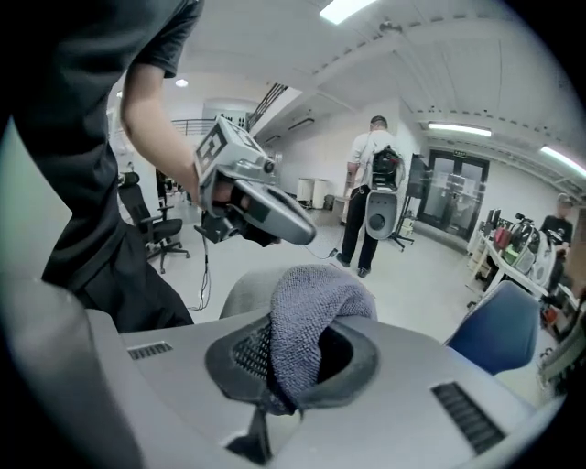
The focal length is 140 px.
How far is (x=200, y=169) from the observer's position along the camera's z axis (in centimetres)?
13.6

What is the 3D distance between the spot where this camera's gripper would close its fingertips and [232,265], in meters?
1.756

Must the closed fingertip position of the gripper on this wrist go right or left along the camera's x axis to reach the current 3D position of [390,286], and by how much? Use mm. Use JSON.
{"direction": "right", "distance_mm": 1247}

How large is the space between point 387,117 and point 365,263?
2813 millimetres

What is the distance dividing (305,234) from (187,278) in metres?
1.759

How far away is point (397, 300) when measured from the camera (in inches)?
52.23

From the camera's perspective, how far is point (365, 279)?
1673 millimetres

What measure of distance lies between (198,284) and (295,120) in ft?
15.477

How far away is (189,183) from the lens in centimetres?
15.7

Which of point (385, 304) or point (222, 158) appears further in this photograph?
point (385, 304)

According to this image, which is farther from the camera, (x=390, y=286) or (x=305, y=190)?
(x=305, y=190)

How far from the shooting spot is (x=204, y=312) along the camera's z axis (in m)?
1.018

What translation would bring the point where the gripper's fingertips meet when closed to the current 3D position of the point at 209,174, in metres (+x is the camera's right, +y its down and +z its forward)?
(-0.086, -0.118, 0.021)

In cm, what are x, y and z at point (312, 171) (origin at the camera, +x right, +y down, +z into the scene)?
(49.8, -192.4, 398.6)

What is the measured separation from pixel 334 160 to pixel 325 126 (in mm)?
1134

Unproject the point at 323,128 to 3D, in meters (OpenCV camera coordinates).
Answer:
(0.773, -3.005, 3.325)

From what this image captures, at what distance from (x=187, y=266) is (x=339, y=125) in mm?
4245

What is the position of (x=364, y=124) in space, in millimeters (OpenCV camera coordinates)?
(1481, -2399, 2347)

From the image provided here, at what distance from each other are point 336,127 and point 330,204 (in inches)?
80.39

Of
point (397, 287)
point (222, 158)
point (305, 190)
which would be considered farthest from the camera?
point (305, 190)

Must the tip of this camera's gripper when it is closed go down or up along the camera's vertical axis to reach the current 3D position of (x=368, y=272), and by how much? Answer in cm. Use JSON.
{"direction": "down", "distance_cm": 46.1}

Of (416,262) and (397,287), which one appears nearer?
(397,287)

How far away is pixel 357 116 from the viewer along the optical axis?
7.966 ft

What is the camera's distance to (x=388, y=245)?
9.302 ft

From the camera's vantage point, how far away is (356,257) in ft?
7.149

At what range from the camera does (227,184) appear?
132 millimetres

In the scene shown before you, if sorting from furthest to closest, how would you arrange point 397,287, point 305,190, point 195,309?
point 305,190, point 397,287, point 195,309
